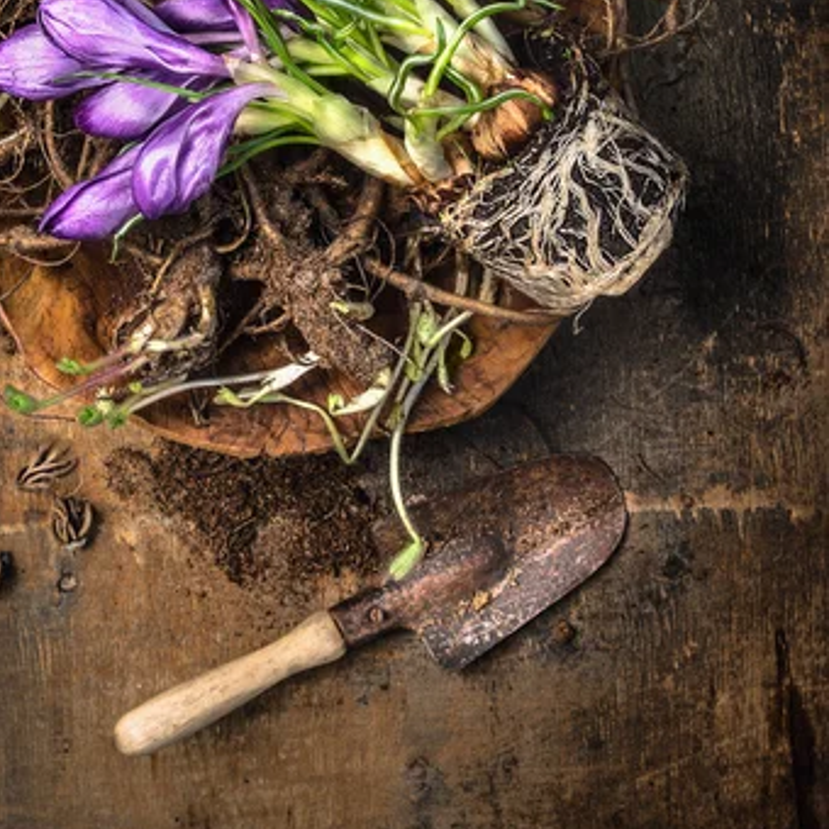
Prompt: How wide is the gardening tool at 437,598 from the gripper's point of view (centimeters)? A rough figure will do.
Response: The width of the gardening tool at 437,598 is 6 centimeters.

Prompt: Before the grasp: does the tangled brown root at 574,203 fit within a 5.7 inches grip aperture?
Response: Yes.

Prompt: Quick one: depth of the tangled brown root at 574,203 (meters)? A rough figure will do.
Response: From the lens, the tangled brown root at 574,203 is about 0.66 meters away.

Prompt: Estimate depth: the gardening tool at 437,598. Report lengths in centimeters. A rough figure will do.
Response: The gardening tool at 437,598 sits 76 centimeters from the camera.

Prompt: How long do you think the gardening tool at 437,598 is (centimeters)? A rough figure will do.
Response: The real-world length of the gardening tool at 437,598 comes to approximately 20 centimeters.

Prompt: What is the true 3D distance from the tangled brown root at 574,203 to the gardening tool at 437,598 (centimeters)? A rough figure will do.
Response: A string stretched from the tangled brown root at 574,203 to the gardening tool at 437,598 would measure 18 centimeters.

